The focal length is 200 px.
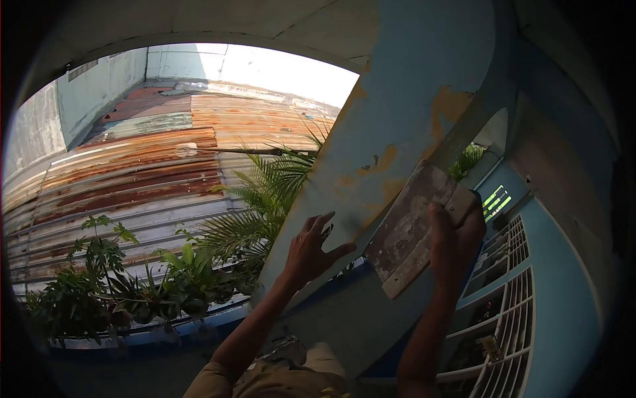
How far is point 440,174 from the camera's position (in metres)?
0.246

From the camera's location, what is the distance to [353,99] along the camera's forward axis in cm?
36.9

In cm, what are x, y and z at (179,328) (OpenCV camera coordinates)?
(-100.0, 89.3, 105.1)

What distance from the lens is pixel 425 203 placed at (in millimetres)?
265

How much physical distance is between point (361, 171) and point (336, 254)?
0.556 ft

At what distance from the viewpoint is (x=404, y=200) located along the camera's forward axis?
0.975 feet

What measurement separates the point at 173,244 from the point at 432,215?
3.020 m

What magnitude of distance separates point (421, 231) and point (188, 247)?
1289mm

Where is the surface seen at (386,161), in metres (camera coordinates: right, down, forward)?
(0.130, -0.084, 0.349)

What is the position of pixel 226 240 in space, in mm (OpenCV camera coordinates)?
(-456, 171, 975)

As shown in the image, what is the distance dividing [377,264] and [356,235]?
126 mm

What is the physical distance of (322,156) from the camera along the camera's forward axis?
483 millimetres

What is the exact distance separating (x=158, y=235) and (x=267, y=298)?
268.0cm

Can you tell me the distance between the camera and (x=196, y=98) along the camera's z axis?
4669 millimetres

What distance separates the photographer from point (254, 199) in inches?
53.43

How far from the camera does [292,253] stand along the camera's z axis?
380 millimetres

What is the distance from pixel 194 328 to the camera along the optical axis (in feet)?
3.640
